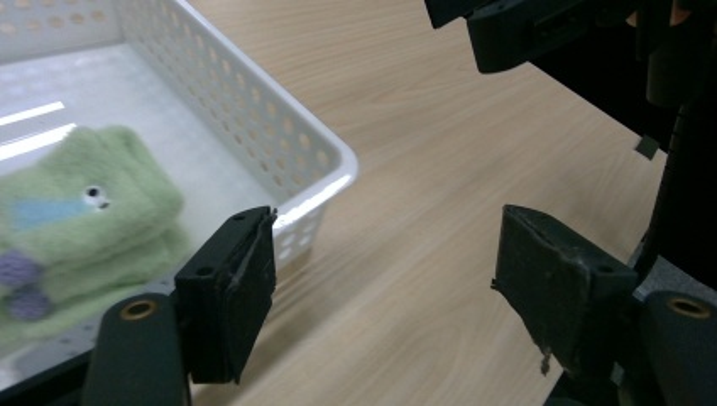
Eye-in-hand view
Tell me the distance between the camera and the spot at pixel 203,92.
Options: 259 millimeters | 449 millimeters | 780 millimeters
259 millimeters
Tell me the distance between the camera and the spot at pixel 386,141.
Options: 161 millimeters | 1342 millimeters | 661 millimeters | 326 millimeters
326 millimeters
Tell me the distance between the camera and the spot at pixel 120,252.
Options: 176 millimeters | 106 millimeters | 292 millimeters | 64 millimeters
176 millimeters
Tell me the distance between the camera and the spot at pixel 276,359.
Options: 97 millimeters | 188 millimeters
188 millimeters
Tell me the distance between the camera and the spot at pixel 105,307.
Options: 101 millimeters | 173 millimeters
173 millimeters
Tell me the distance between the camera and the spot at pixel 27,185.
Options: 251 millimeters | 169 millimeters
169 millimeters
